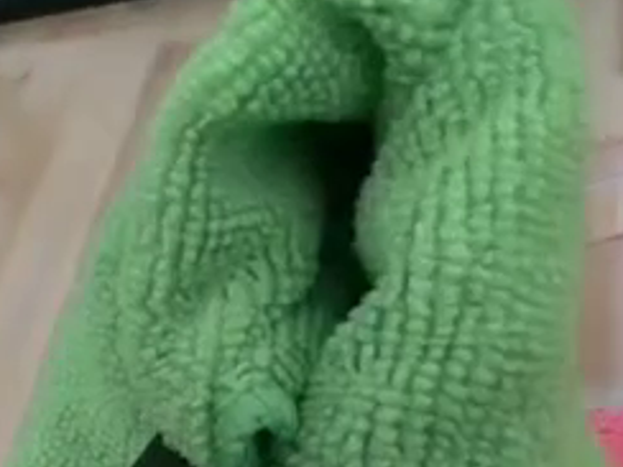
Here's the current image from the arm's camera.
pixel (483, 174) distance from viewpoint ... 0.089 meters
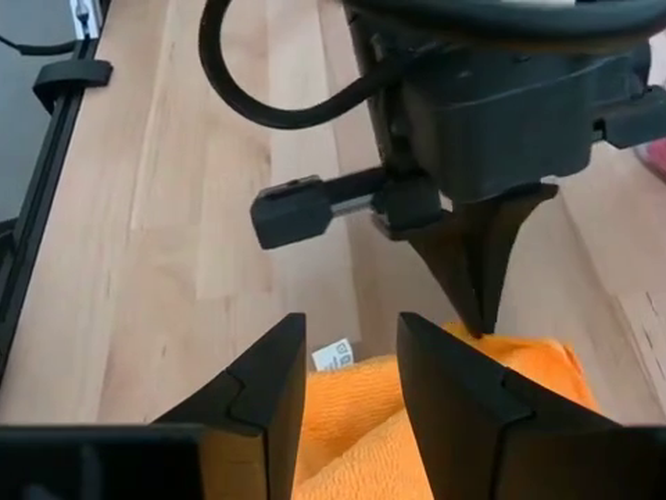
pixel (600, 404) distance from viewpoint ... 0.224 meters
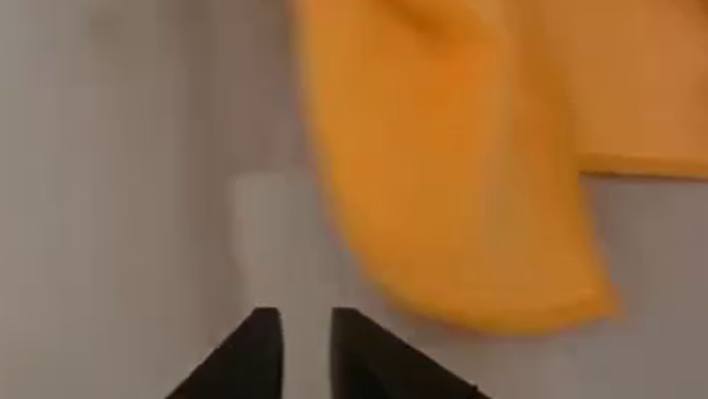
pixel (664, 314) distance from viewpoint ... 0.200 meters
